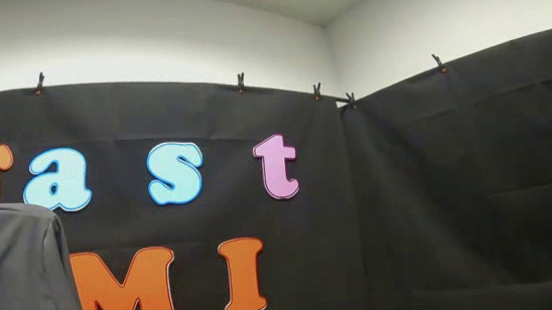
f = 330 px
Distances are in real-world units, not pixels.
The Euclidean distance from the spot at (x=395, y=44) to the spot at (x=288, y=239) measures 142 cm.
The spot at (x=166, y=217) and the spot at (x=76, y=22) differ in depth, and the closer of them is the spot at (x=166, y=217).
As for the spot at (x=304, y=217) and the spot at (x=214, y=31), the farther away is the spot at (x=214, y=31).
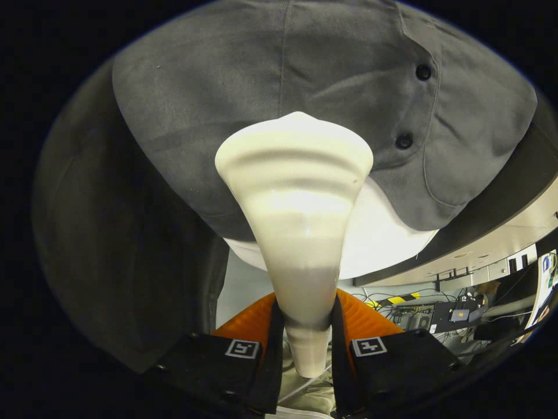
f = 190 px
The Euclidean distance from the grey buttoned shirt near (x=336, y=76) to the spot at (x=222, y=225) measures 20 cm.
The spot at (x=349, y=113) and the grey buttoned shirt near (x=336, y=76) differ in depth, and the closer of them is the grey buttoned shirt near (x=336, y=76).
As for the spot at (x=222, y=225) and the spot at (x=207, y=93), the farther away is the spot at (x=222, y=225).
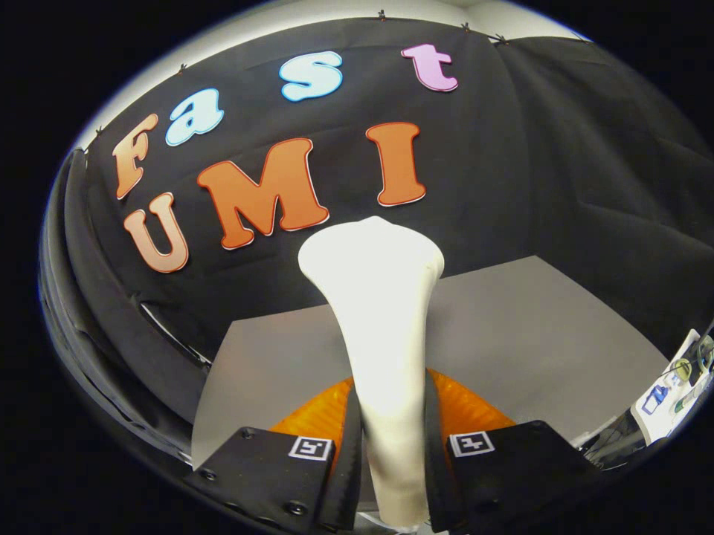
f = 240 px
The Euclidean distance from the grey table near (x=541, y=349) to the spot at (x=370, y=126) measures 81 cm.
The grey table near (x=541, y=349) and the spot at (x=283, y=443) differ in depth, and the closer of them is the spot at (x=283, y=443).
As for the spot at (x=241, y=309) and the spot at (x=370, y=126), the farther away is the spot at (x=241, y=309).
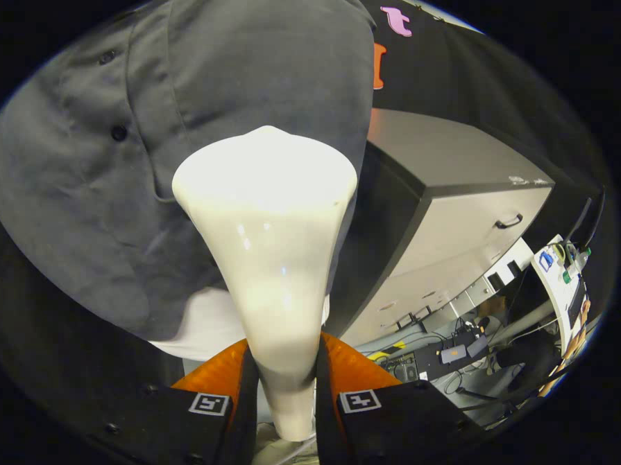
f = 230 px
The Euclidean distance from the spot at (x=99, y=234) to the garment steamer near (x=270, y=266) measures 19 cm.
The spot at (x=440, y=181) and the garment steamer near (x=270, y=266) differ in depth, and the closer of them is the garment steamer near (x=270, y=266).
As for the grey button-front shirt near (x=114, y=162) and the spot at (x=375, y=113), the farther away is the spot at (x=375, y=113).
